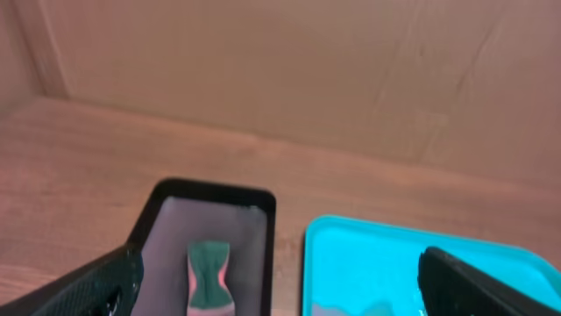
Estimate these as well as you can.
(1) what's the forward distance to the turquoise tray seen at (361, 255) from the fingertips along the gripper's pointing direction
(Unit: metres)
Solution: 0.255 m.
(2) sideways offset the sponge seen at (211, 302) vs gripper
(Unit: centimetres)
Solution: Left by 7.9 cm.
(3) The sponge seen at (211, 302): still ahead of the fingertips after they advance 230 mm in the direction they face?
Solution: No.
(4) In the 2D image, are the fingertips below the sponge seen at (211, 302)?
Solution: No.
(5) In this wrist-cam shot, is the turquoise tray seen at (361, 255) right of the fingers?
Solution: Yes.
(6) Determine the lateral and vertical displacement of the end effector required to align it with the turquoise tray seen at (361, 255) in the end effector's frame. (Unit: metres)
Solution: Right by 0.123 m, then down by 0.253 m.
